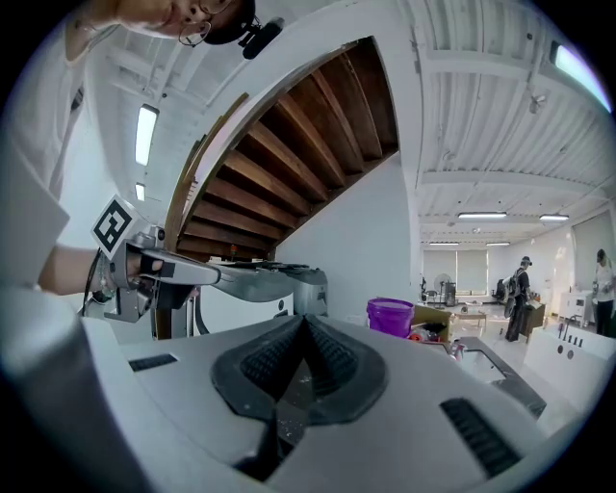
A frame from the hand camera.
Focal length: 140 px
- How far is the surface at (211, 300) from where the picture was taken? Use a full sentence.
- In this image, the depth of the surface at (211, 300) is roughly 1.7 ft.
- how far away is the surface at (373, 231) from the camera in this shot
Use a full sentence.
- The camera's distance to the surface at (373, 231) comes out to 4.9 ft.
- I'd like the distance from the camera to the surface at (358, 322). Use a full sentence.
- The z-distance from the camera to the surface at (358, 322) is 4.4 ft.
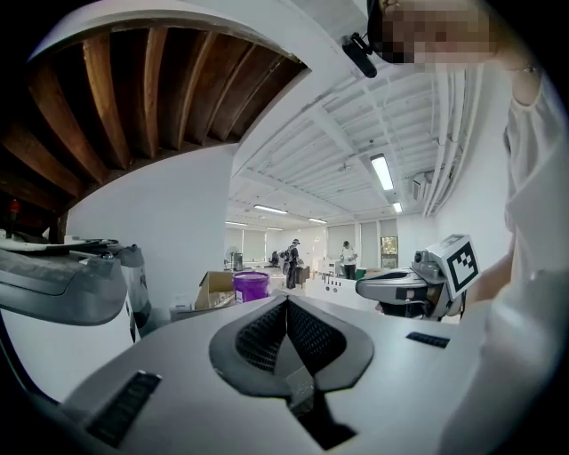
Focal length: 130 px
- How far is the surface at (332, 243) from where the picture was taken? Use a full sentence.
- In this image, the depth of the surface at (332, 243) is roughly 17.8 ft.
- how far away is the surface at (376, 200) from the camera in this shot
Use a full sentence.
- The camera's distance to the surface at (376, 200) comes out to 11.7 ft.
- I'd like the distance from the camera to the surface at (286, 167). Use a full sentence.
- The z-distance from the camera to the surface at (286, 167) is 7.9 ft.
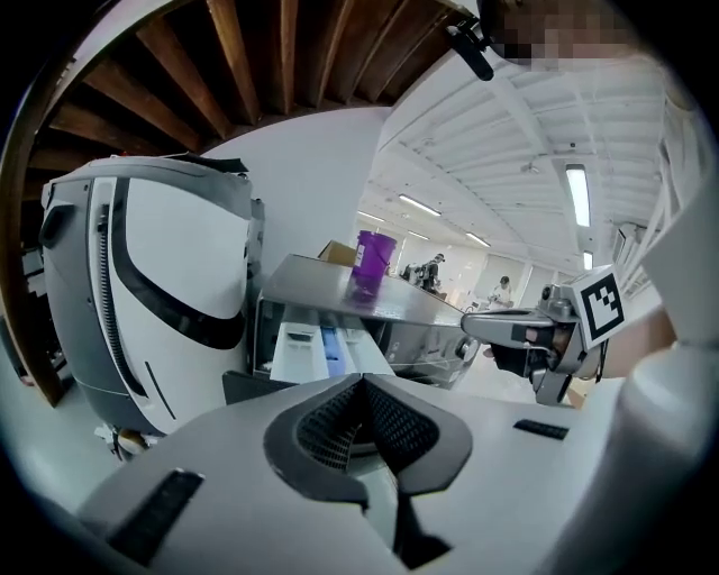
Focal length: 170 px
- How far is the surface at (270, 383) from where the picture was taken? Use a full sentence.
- In this image, the depth of the surface at (270, 383) is roughly 0.4 ft.
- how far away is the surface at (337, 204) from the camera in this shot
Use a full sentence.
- The camera's distance to the surface at (337, 204) comes out to 5.1 ft.
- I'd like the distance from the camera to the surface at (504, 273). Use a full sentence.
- The z-distance from the camera to the surface at (504, 273) is 14.3 ft.
